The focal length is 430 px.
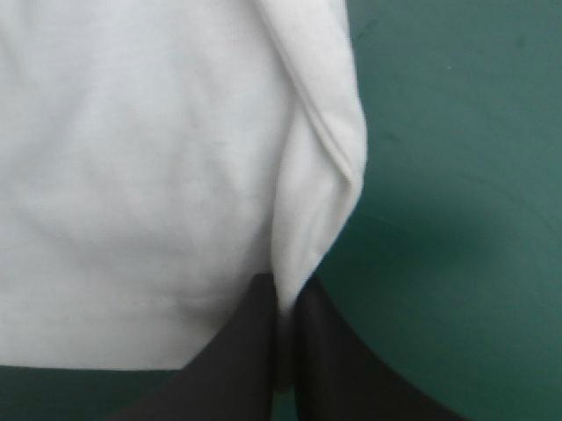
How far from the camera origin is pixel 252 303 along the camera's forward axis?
98 mm

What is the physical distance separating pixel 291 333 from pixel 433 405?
4.8 cm

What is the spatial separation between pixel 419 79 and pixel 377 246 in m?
0.04

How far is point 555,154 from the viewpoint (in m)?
0.09

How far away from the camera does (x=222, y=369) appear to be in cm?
7.3

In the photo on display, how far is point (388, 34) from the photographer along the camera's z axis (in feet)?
0.30

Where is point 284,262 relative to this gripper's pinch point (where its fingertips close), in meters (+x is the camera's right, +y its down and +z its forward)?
(0.000, -0.014, -0.016)

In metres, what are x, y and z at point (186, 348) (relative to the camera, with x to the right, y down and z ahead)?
(-0.026, 0.044, 0.120)

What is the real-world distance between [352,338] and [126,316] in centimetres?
6.5

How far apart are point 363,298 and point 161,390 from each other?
0.06 meters

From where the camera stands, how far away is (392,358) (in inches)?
4.51

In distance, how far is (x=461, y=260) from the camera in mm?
103

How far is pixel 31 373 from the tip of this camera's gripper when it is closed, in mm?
77

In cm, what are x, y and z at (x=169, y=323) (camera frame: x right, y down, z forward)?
(-3.0, 3.6, 11.8)

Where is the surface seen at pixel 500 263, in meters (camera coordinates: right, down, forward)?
(0.052, 0.017, 0.102)

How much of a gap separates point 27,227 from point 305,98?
3.02 inches

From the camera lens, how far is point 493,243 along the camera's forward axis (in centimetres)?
10.1

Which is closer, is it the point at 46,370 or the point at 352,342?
the point at 352,342

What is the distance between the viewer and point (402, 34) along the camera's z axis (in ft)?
0.29

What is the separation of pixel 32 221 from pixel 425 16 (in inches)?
4.07

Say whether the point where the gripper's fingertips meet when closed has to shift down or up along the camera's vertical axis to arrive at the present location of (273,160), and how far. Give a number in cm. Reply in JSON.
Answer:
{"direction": "up", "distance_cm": 3.9}

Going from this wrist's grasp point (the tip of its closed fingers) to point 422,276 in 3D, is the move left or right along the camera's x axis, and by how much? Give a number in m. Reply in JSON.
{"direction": "right", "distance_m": 0.033}

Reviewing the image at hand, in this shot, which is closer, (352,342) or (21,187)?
(352,342)

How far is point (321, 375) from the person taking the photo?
0.07 m
